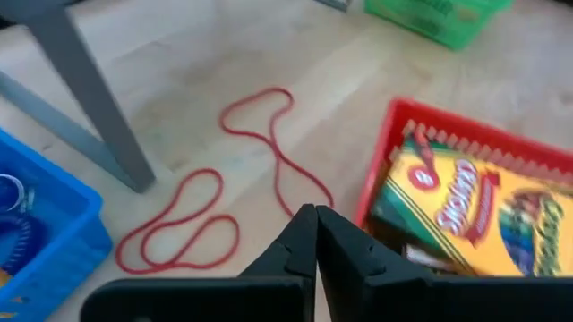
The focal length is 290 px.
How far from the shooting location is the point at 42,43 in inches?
4.09

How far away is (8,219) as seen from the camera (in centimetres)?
17.3

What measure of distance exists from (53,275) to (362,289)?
0.149 metres

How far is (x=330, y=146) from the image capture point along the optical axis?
0.753ft

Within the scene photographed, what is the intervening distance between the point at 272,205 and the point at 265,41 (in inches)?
7.35

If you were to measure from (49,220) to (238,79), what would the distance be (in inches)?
6.92

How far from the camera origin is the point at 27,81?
0.244 meters

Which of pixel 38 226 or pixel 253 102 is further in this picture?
pixel 253 102

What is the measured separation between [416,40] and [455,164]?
0.692 ft

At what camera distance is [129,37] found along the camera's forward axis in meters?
0.290

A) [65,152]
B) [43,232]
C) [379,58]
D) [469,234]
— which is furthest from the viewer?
[379,58]

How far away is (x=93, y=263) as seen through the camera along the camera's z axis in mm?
161

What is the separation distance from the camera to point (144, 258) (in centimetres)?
17.1

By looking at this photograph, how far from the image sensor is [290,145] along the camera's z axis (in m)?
0.227

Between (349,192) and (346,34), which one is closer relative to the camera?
(349,192)

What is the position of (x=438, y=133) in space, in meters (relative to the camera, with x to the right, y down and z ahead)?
(0.095, -0.019, 0.184)

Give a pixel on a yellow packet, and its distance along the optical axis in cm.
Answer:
(457, 206), 15.3 cm

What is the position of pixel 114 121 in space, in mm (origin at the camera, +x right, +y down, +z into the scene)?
(-89, -22, 146)

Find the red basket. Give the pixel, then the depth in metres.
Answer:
(385, 134), 0.165 metres
